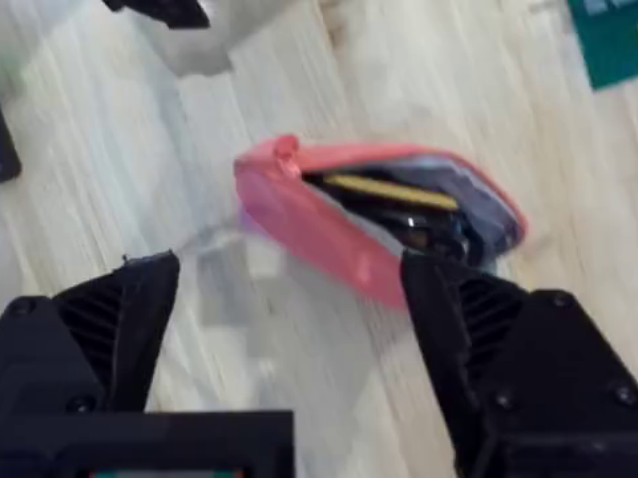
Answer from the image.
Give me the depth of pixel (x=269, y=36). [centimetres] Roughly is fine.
41 cm
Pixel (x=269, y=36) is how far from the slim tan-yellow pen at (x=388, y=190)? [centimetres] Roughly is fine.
17 cm
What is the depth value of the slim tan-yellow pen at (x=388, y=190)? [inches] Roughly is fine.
15 in
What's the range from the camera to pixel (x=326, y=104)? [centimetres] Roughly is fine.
42 cm
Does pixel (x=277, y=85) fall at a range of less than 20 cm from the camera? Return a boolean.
false
